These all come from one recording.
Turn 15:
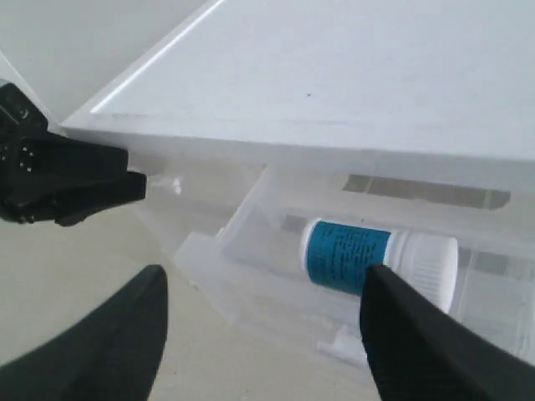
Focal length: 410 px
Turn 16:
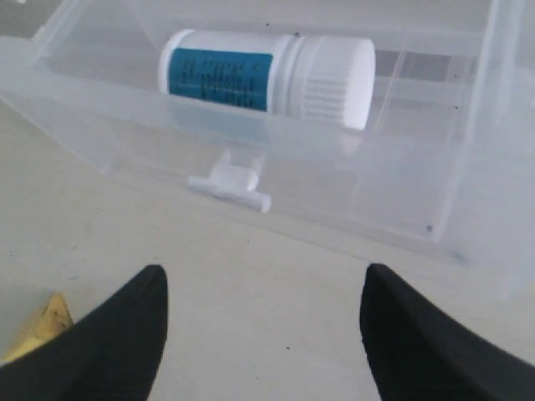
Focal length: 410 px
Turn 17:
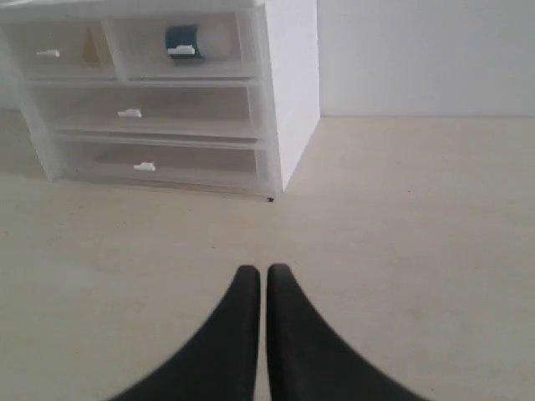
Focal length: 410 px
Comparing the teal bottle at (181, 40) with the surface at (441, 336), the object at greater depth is the teal bottle at (181, 40).
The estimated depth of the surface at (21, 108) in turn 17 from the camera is 55.5 cm.
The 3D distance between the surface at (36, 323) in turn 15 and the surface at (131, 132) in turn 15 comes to 38.7 cm.
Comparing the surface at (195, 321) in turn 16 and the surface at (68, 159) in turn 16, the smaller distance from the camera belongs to the surface at (195, 321) in turn 16.
